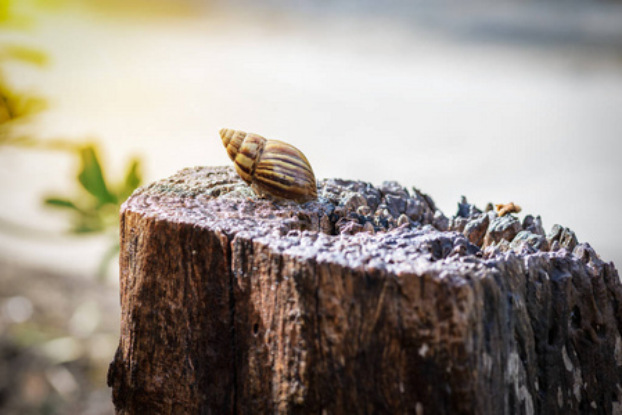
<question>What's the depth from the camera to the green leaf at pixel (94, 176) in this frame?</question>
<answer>30.8 inches.</answer>
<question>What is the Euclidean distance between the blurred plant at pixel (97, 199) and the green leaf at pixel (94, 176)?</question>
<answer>0.9 inches.</answer>
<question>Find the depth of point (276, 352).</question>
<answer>20.3 inches.</answer>
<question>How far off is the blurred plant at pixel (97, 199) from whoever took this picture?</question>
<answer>31.3 inches.</answer>
